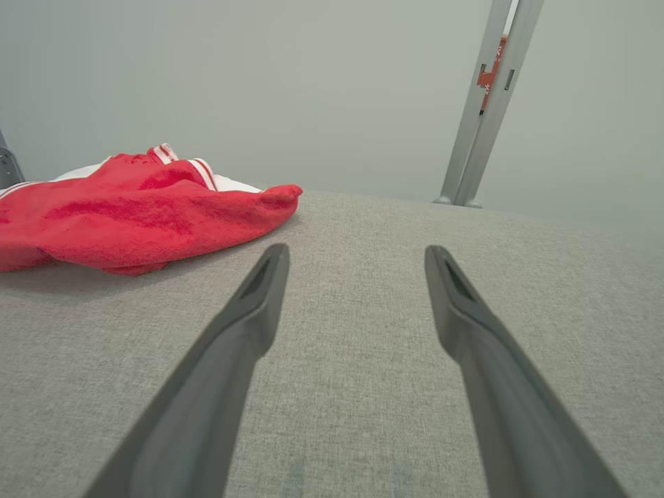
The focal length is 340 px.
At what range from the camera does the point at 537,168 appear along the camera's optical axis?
2.160 ft

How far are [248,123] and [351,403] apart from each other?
1.987 ft

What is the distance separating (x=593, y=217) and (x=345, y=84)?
1.973 feet

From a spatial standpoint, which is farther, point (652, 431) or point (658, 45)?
point (658, 45)

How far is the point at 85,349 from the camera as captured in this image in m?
0.210

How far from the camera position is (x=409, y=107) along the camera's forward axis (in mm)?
617

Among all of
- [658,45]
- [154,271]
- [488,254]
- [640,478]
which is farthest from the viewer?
[658,45]

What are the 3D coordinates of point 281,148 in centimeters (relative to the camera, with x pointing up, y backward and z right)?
(20.6, -68.7, -10.3)

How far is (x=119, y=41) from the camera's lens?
598 mm

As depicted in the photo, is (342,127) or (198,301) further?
(342,127)

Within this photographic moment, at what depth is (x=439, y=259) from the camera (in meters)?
0.095

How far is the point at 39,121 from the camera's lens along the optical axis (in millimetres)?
702

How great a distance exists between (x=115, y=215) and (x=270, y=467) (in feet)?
0.661

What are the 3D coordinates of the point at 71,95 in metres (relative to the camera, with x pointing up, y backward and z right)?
(0.305, -0.664, -0.519)

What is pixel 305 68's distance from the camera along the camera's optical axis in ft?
1.952

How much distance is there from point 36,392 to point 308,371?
15.0 cm

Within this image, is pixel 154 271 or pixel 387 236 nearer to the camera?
pixel 154 271

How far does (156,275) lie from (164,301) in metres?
0.031

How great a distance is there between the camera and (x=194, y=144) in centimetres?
70.2

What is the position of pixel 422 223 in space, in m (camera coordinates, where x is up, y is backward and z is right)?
(0.027, -0.356, 0.097)

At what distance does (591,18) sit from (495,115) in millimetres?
201

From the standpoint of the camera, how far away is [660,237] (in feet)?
1.293

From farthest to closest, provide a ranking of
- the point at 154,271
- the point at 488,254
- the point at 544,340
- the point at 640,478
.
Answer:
the point at 488,254 > the point at 154,271 > the point at 544,340 > the point at 640,478
